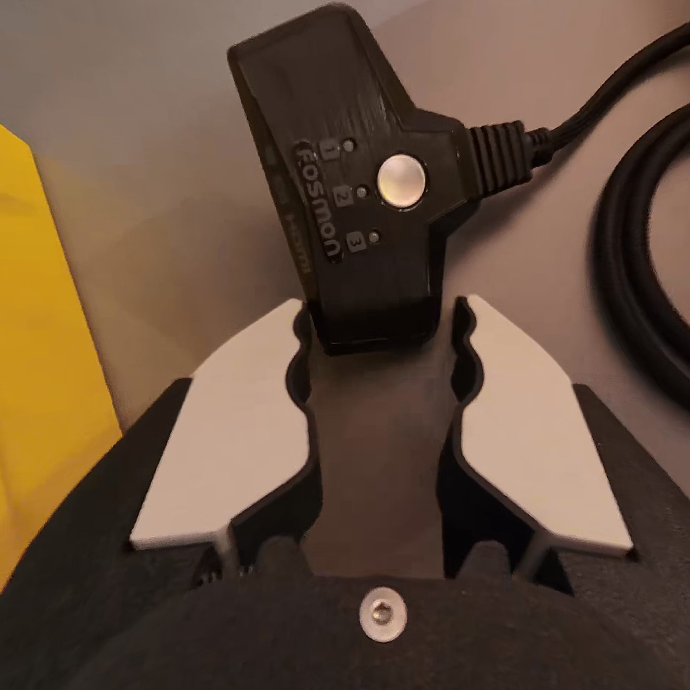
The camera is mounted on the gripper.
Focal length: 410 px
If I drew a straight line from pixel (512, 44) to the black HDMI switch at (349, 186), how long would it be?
About 10.8 centimeters

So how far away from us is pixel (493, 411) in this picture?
About 8.2 centimeters

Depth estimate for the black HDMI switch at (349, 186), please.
About 11.3 centimeters

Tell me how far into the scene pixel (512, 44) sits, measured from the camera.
About 15.1 centimeters

